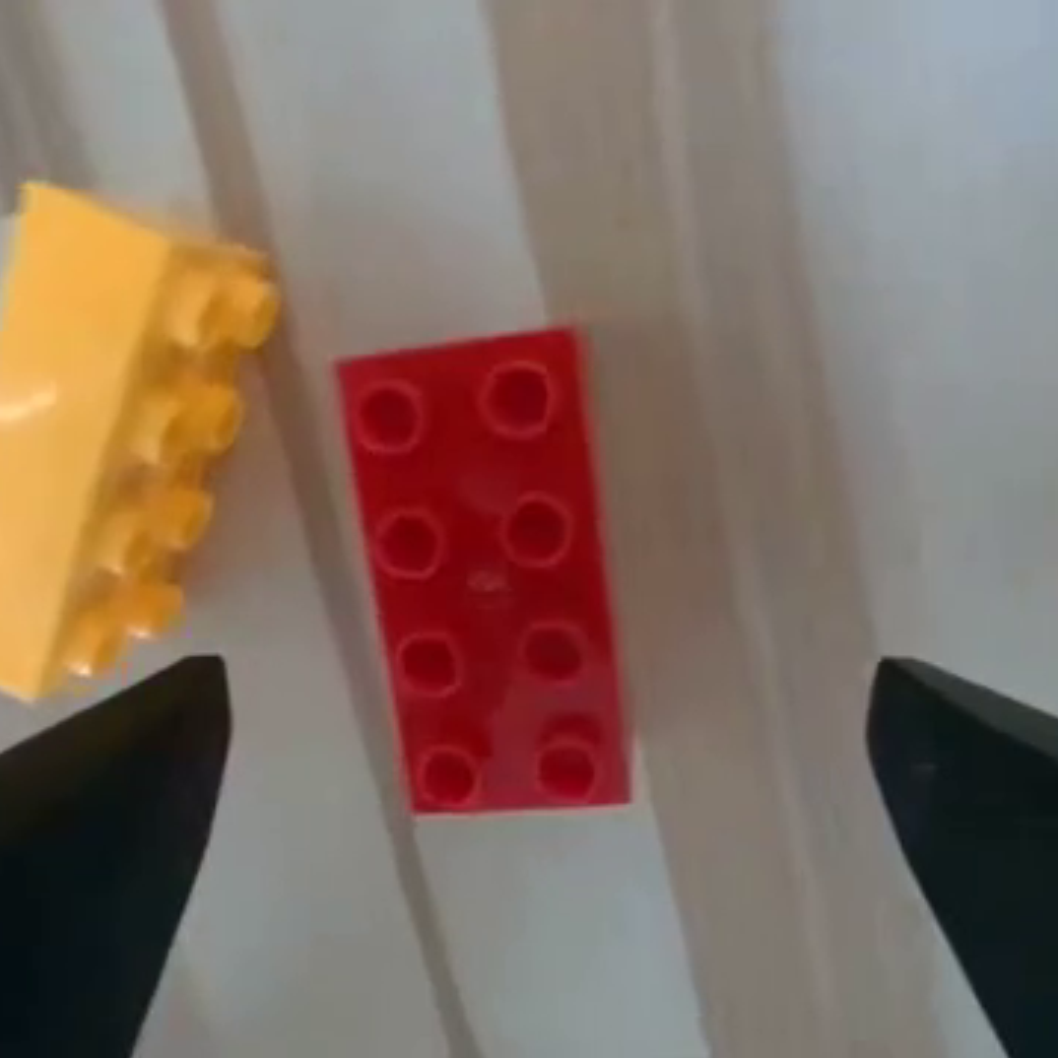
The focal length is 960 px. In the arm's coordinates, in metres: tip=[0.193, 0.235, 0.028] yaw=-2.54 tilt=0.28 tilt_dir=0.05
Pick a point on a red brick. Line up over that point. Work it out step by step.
Red brick: at (483, 571)
Going straight down, the gripper lands at: (571, 670)
Error right in the image ≈ -0.011 m
Error up in the image ≈ 0.012 m
Image right, in the arm's axes = (cos(yaw), sin(yaw)) = (cos(-2.54), sin(-2.54)) = (-0.824, -0.566)
Image up, in the arm's axes = (-sin(yaw), cos(yaw)) = (0.566, -0.824)
Move = error right × image right + error up × image up = -0.011 × (-0.824, -0.566) + 0.012 × (0.566, -0.824) = (0.016, -0.004) m
Target = tip + move = (0.193, 0.235) + (0.016, -0.004) = (0.209, 0.231) m
Length of the move = √(0.016² + (-0.004)²) = 0.016 m
Lined up to begin with (within 0.02 m)? 0.016 < 0.02, so yes
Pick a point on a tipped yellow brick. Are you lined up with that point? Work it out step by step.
Tipped yellow brick: at (69, 444)
Going straight down, the gripper lands at: (571, 670)
Error right in the image ≈ -0.058 m
Error up in the image ≈ 0.027 m
Image right, in the arm's axes = (cos(yaw), sin(yaw)) = (cos(-2.54), sin(-2.54)) = (-0.824, -0.566)
Image up, in the arm's axes = (-sin(yaw), cos(yaw)) = (0.566, -0.824)
Move = error right × image right + error up × image up = -0.058 × (-0.824, -0.566) + 0.027 × (0.566, -0.824) = (0.063, 0.011) m
Target = tip + move = (0.193, 0.235) + (0.063, 0.011) = (0.256, 0.246) m
Length of the move = √(0.063² + 0.011²) = 0.064 m
Lined up (within 0.02 m)? 0.064 ≥ 0.02, so no
